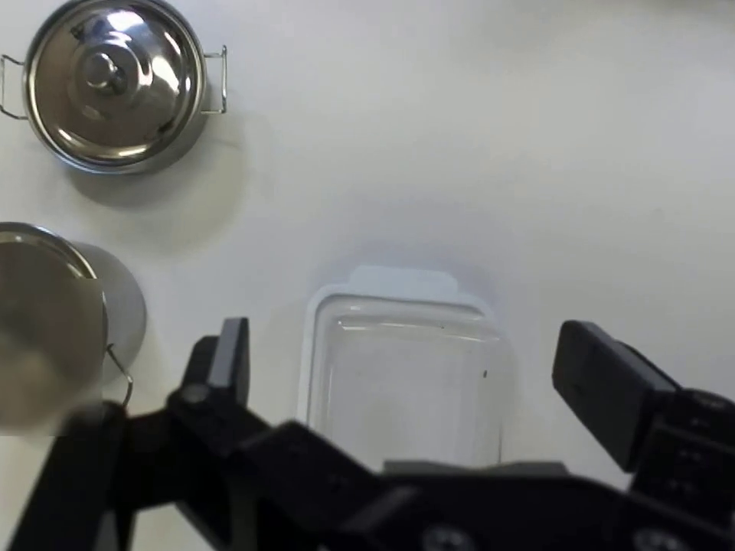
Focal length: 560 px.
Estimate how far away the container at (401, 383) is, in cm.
30.2
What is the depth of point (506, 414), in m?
0.302
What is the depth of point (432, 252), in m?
0.309
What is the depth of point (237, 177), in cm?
32.3
